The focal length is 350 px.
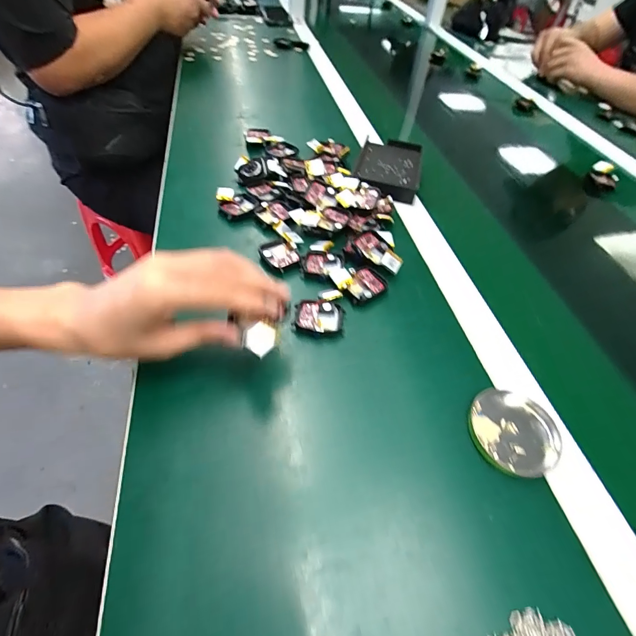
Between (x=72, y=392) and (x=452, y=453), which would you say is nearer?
(x=452, y=453)

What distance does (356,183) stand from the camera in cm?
44.9

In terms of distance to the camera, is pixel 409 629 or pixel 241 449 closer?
pixel 409 629

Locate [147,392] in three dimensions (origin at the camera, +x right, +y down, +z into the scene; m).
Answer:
(-0.134, 0.059, 0.279)

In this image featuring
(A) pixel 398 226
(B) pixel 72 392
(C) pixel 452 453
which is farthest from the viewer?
(B) pixel 72 392

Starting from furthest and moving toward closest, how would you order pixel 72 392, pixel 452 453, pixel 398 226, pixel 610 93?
pixel 72 392
pixel 610 93
pixel 398 226
pixel 452 453

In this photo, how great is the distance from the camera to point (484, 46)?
1.077 meters

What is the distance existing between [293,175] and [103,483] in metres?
0.910

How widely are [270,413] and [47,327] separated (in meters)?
0.167

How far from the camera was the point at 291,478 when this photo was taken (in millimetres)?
250

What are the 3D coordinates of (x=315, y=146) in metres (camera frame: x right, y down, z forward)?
(-0.003, -0.253, 0.524)

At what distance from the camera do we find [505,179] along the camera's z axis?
1.146 metres

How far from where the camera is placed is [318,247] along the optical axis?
39.4 centimetres

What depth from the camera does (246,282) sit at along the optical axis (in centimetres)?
26.4

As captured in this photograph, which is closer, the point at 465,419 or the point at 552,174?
the point at 465,419

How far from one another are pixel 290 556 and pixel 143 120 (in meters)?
0.793

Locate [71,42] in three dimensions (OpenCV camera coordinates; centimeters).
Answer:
(-41.7, -46.6, 60.0)

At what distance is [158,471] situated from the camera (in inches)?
9.72

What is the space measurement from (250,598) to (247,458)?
8.0cm

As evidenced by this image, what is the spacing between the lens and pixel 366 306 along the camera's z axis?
356 millimetres

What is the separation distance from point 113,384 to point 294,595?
1027mm

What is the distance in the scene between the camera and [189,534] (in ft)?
0.739

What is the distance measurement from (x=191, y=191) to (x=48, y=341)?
297 mm
